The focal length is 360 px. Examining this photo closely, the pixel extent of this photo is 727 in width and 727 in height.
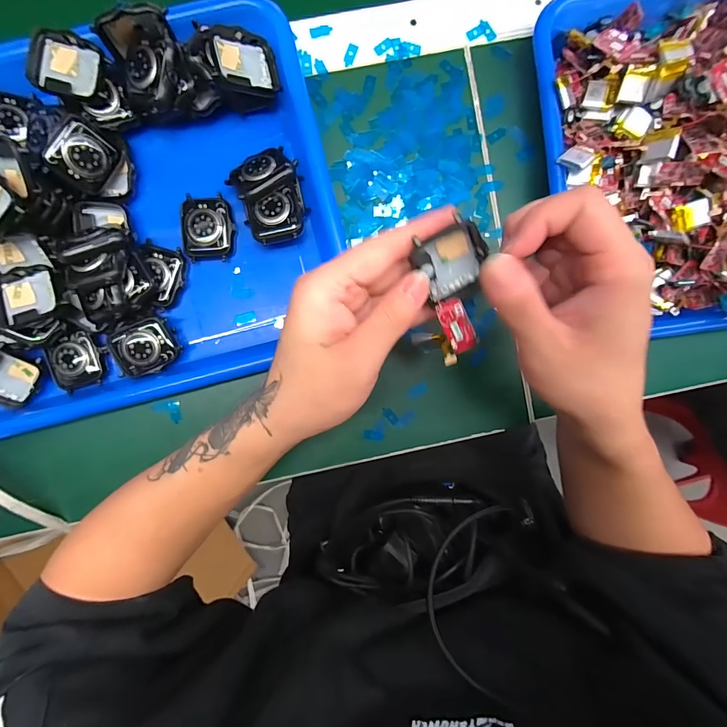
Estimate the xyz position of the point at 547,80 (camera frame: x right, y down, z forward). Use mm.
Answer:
(130, -199, 253)

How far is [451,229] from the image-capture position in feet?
0.603

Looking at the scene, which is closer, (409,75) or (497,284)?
(497,284)

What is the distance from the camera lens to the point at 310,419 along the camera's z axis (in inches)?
7.39

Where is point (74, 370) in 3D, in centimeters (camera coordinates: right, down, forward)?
(-21.5, 0.5, 26.7)

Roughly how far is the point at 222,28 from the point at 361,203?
5.38 inches

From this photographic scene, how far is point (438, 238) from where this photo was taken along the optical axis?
186 mm

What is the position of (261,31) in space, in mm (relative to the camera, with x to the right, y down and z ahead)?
(-69, -224, 242)

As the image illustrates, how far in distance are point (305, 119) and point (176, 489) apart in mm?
256

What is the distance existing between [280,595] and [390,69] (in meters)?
0.452

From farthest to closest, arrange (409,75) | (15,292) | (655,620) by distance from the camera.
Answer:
(409,75)
(15,292)
(655,620)

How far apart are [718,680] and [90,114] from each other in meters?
0.510

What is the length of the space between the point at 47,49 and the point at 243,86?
0.124 metres

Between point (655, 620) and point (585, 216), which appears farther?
point (655, 620)

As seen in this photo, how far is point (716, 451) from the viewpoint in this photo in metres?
0.612

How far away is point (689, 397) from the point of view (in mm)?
603

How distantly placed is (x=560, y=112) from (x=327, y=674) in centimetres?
42.7

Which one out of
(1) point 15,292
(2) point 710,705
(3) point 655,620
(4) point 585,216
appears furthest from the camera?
(1) point 15,292

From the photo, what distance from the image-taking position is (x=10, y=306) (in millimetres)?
246

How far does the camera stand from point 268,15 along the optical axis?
241 mm

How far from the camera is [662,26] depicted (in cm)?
24.6

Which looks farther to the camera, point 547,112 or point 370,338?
point 547,112

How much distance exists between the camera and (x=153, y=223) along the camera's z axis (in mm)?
280
